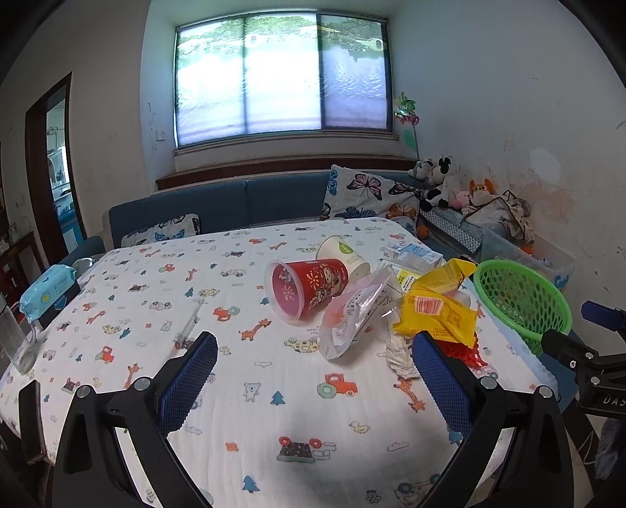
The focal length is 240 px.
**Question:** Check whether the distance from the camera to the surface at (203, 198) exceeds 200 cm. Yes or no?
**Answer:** no

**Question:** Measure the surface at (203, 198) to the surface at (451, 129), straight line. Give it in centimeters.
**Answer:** 167.9 cm

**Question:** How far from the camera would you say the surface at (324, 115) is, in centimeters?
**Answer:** 189.0 cm

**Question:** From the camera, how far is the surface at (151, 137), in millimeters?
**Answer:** 1302 mm

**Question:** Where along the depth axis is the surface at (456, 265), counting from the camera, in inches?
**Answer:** 9.4 in

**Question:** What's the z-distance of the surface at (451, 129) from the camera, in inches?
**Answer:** 48.2 in

